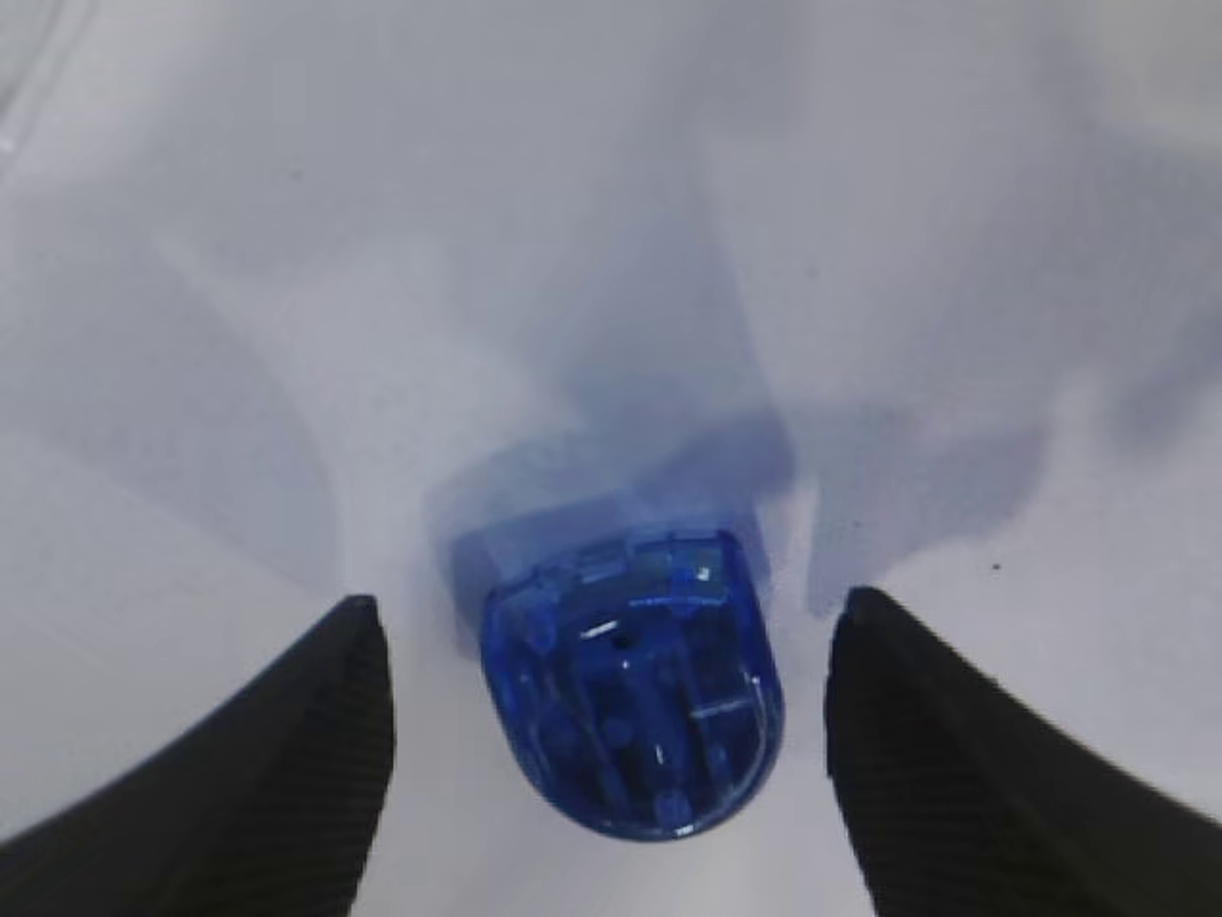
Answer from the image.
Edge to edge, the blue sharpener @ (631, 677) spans 36 mm.
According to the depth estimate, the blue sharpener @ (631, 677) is 122 mm from the camera.
